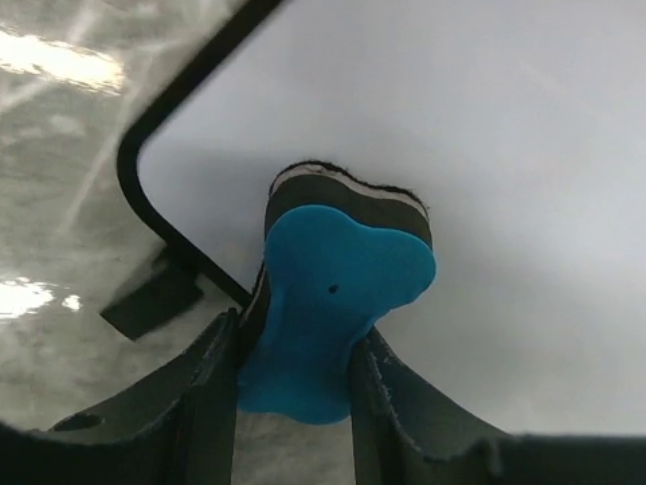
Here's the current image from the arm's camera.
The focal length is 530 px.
- Where in the image can you see an eraser? Format: JSON
- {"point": [336, 292]}
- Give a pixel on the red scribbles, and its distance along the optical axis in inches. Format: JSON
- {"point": null, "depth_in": null}
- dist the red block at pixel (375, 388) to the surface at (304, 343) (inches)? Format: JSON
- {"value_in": null}
